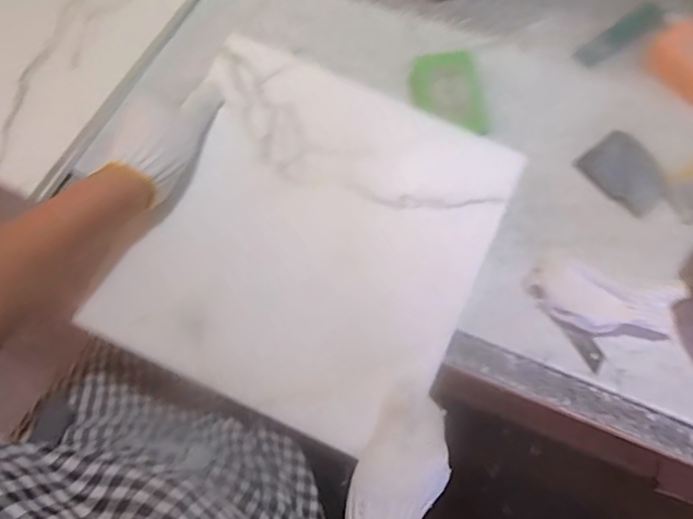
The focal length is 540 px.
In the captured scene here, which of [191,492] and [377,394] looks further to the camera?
[377,394]

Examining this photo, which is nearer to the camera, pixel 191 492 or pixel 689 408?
pixel 191 492

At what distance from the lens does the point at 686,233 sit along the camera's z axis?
0.48 meters

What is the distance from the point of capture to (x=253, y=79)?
1.652 feet

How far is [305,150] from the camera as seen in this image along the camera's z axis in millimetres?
487

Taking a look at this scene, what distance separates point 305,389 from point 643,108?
42.5 cm

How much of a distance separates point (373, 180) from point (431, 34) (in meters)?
0.21

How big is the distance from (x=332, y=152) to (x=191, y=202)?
134 mm

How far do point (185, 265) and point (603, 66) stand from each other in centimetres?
46.5

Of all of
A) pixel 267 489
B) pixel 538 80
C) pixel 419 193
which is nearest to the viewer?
pixel 267 489

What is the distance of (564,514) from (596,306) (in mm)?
845

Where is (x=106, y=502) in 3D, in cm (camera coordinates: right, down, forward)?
(-11.3, 11.4, 25.5)

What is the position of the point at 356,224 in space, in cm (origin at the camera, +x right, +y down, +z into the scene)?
(0.9, -3.2, 48.4)

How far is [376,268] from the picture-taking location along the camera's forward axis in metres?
0.48

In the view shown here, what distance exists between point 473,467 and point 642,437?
30.95 inches

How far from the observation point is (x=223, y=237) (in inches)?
18.89

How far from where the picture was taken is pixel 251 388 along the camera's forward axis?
1.507 ft

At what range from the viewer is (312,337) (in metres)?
0.47

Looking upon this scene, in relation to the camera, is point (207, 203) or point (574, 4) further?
point (574, 4)

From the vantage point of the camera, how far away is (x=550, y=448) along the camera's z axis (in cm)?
112.1

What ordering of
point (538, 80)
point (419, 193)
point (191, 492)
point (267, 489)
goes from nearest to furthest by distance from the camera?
point (191, 492) < point (267, 489) < point (419, 193) < point (538, 80)

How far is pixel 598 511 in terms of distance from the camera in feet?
3.52

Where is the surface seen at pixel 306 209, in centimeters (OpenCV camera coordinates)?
(-3.6, -4.5, 48.5)
